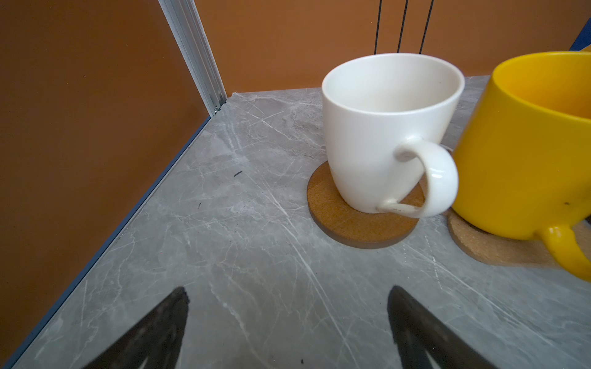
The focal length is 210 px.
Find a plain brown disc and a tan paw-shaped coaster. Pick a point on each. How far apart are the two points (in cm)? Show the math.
Plain brown disc: at (360, 229), depth ≈ 18.0 cm
Tan paw-shaped coaster: at (495, 250), depth ≈ 15.7 cm
Offset across the image ≈ 9.6 cm
Depth offset = 18.0 − 15.7 = 2.3 cm
Distance = √(offset across the image² + depth offset²) = √(9.6² + 2.3²) = 9.9 cm
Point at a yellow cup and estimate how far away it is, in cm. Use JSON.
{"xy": [522, 152], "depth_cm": 12.1}
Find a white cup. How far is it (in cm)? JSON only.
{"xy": [391, 96], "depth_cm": 16.9}
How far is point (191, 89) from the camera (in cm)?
43.4
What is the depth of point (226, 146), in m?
0.32
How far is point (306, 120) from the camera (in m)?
0.33
